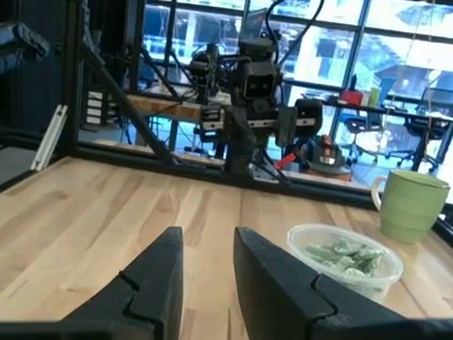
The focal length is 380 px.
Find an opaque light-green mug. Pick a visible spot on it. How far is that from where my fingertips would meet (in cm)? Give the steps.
Where the fingertips would meet: pixel (217, 247), depth: about 10.9 cm
Opaque light-green mug: pixel (409, 206), depth: about 57.9 cm
Forward = object depth - fingertip depth = 57.9 - 10.9 = 47.0 cm
Right of the fingertips: about 34.5 cm
Down from the fingertips: about 1.8 cm
Distance = sqrt(forward^2 + right^2 + down^2) = sqrt(47.0^2 + 34.5^2 + 1.8^2) = 58.3 cm
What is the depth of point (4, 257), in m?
0.417
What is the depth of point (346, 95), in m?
4.102
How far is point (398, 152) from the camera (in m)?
4.242
